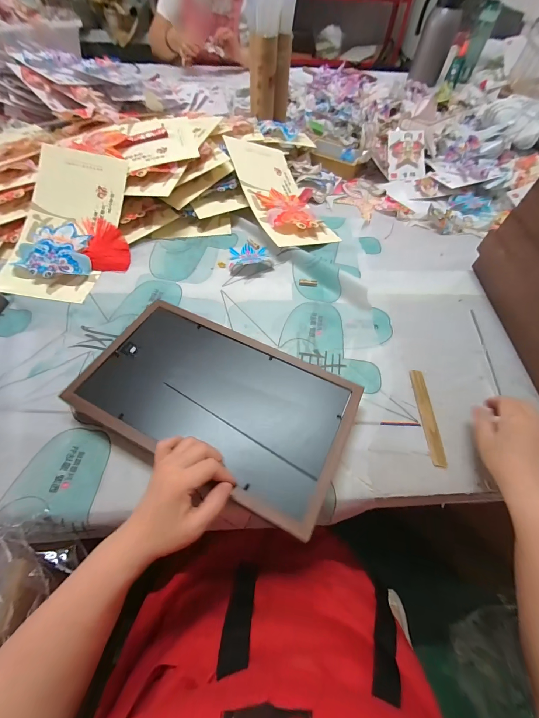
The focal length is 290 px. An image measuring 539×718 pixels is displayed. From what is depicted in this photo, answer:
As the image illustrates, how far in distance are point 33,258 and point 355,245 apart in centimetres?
64.1

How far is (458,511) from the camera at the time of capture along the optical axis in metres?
0.865

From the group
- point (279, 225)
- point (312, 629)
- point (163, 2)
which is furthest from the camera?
point (163, 2)

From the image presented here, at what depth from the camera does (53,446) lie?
1.250 feet

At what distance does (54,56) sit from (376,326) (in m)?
1.204

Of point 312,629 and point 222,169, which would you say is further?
point 222,169

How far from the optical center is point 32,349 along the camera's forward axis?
0.460 metres

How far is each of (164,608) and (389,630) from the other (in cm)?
30.6

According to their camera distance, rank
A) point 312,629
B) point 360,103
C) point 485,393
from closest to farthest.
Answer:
point 312,629
point 485,393
point 360,103

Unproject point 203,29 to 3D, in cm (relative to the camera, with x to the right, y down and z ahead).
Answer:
(-31.3, -157.0, 137.8)

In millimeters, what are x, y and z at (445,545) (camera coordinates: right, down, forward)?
(524, 558, 865)

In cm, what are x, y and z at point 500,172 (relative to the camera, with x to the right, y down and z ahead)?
(60.6, -49.2, 76.2)

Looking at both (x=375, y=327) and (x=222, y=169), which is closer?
(x=375, y=327)

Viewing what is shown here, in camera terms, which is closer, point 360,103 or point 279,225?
point 279,225

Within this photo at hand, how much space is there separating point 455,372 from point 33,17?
6.203 feet

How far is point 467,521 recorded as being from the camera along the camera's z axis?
842mm

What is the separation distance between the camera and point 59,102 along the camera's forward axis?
2.681ft

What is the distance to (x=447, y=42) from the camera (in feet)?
4.164

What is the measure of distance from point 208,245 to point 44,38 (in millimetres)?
1365

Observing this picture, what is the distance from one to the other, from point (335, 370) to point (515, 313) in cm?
32.6

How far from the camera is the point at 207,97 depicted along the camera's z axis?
1078 mm

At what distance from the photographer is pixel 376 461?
0.386m

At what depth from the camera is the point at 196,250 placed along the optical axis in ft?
2.016
